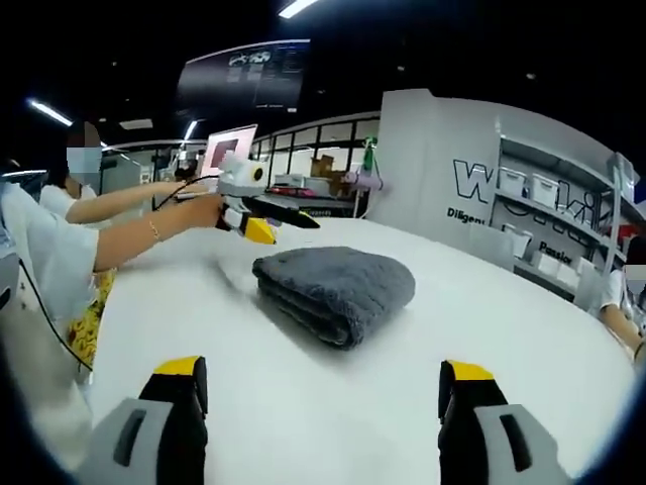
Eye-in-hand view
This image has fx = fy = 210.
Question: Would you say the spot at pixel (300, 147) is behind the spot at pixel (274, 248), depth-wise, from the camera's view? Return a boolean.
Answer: True

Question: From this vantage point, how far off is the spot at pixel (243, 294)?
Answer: Around 301 mm

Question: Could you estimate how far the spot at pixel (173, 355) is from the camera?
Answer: Around 162 mm

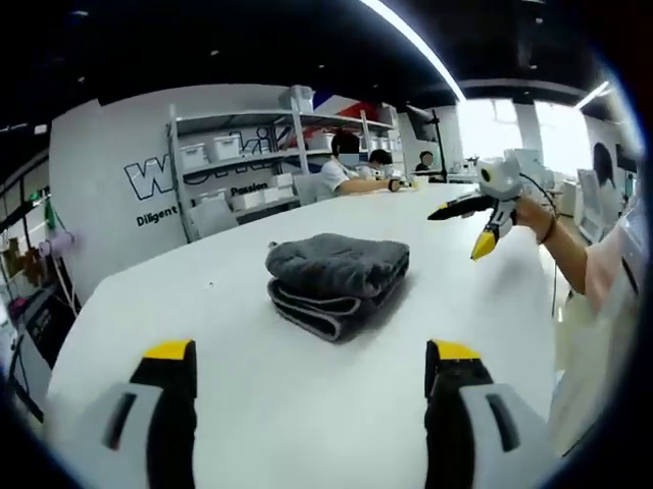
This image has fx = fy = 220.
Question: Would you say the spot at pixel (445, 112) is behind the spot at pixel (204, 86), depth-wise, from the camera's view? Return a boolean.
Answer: True

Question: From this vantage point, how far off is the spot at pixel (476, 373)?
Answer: Around 60 mm

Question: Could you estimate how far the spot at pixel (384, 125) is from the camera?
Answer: Around 3901 mm

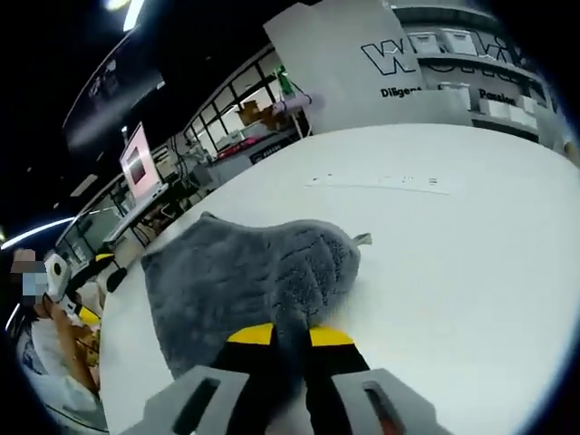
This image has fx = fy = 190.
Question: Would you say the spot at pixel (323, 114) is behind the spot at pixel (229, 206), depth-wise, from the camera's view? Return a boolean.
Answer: True

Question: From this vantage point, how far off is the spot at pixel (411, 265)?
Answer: Around 146 mm

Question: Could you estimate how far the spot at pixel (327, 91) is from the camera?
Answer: Around 1969 mm

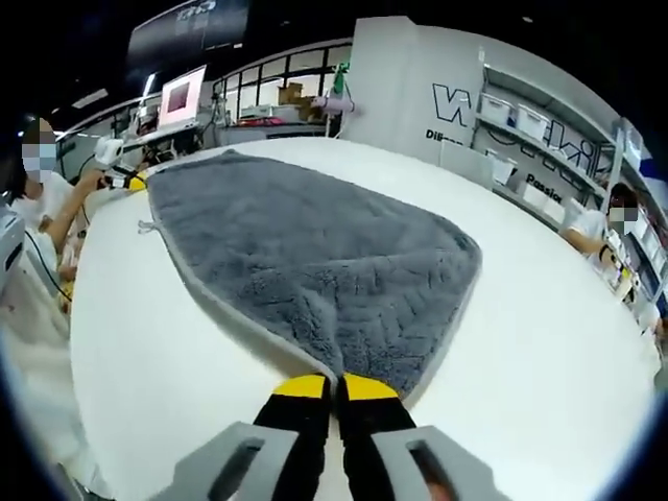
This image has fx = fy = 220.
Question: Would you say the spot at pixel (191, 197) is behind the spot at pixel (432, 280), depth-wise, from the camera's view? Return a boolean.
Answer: True

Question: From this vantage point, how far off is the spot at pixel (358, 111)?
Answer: Around 2311 mm

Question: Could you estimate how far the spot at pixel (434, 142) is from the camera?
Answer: Around 2014 mm

